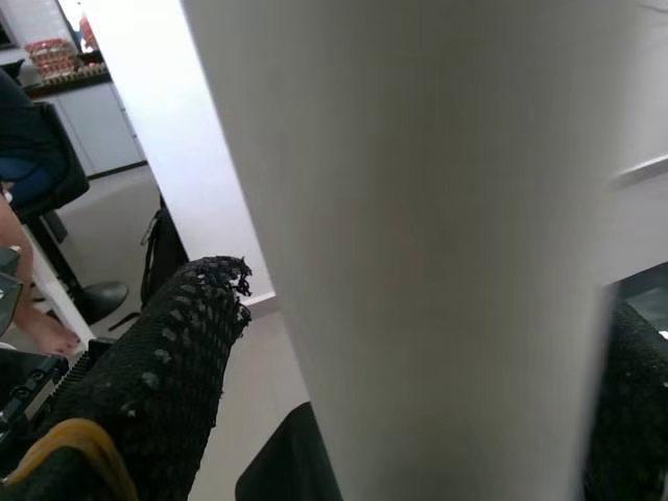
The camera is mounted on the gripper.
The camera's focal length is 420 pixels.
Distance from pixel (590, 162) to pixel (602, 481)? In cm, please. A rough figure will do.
Around 5 centimeters
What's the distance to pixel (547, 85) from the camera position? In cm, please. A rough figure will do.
Around 7 centimeters
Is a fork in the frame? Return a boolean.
False
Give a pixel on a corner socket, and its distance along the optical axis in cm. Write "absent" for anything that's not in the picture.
absent
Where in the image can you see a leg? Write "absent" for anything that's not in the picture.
(418, 240)
